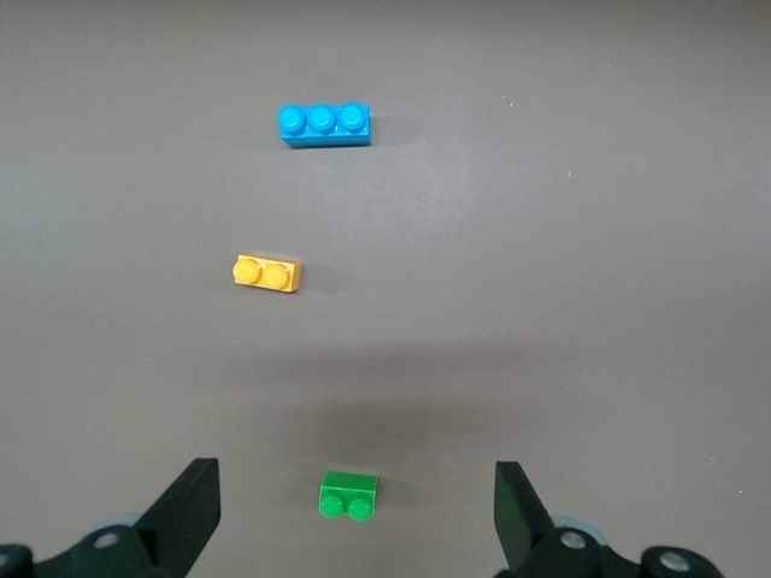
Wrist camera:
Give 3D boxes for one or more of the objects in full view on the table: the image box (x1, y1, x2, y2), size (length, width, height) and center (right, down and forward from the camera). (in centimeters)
blue toy brick: [278, 102, 371, 148]; [9.3, 3.5, 5.4]; [-6.3, -17.3, 50.5] cm
yellow toy brick: [233, 255, 301, 293]; [6.6, 3.1, 5.0]; [-12.8, -1.8, 52.0] cm
green toy brick: [319, 471, 378, 521]; [6.3, 3.2, 5.1]; [-4.2, 23.8, 53.7] cm

